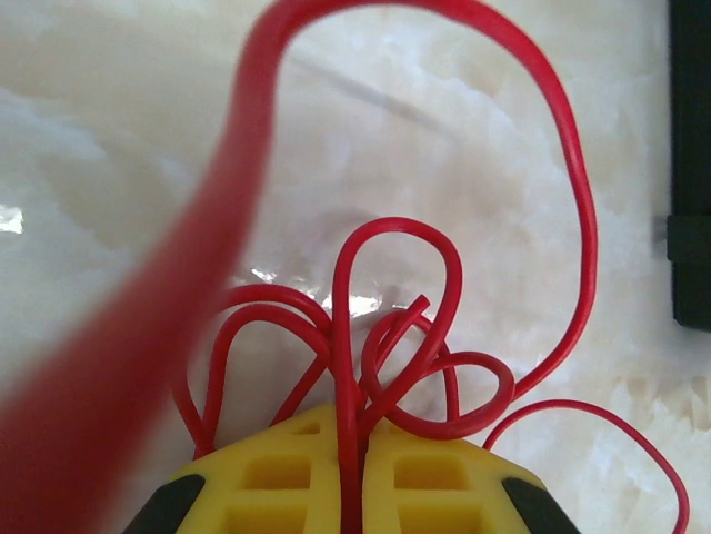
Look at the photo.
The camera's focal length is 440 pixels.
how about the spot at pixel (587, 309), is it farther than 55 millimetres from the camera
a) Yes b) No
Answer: a
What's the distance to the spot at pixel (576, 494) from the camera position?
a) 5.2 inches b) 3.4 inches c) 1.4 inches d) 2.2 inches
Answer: a
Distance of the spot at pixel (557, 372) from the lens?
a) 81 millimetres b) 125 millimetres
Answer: b
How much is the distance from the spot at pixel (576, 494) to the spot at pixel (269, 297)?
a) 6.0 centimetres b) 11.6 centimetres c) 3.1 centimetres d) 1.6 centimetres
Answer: b
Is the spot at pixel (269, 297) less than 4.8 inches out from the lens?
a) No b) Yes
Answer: b
